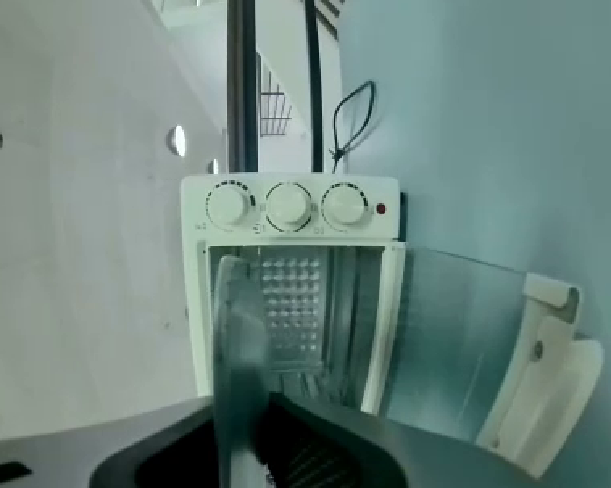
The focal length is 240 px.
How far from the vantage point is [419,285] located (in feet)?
0.928

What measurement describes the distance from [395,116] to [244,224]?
0.260m

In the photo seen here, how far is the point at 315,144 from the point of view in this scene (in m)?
0.665

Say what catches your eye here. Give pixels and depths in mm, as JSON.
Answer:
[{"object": "oven", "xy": [297, 298], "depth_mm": 524}]

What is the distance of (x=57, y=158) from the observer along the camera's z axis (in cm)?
201.3

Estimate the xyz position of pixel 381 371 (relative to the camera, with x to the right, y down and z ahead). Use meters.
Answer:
(0.109, 0.169, 0.305)

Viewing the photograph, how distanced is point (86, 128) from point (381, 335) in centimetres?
412.6

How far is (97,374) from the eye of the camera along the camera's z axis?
2.325m

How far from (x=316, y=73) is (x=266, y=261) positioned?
553 millimetres

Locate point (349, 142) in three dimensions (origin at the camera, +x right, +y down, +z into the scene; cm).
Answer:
(9.3, -21.0, 50.5)

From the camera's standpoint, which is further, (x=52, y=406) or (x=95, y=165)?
(x=95, y=165)

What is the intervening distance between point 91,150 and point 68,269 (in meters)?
1.726

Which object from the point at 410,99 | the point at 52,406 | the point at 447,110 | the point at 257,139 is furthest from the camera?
the point at 52,406

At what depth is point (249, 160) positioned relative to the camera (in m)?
0.613

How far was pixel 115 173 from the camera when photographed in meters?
3.113

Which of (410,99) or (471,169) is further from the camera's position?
(410,99)

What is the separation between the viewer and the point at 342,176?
0.273 metres

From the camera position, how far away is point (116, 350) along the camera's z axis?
2.818 meters
